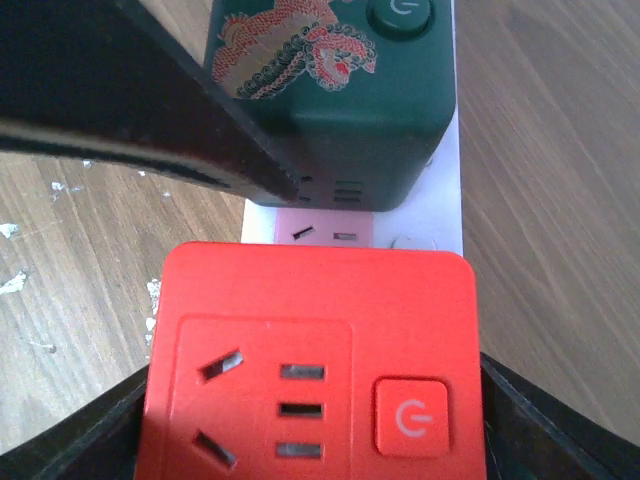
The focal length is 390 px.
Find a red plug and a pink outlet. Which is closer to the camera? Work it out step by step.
Red plug: pixel (305, 362), depth ≈ 6.9 cm
Pink outlet: pixel (298, 225), depth ≈ 13.5 cm
Compare the depths: 6.9 < 13.5
Closer: red plug
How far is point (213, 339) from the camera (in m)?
0.070
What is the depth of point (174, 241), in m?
0.164
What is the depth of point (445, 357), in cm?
6.9
